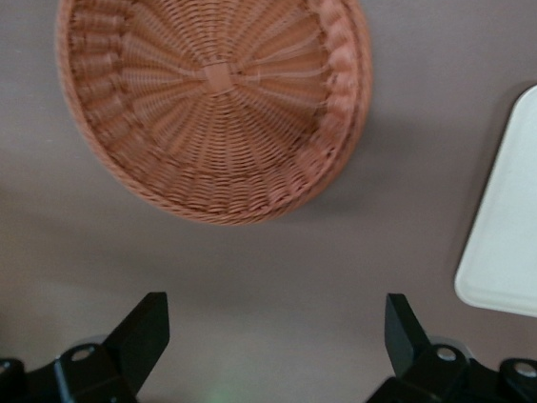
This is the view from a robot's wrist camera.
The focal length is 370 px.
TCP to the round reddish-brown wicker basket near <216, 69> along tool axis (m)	0.231
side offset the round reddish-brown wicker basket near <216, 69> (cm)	left 7.8
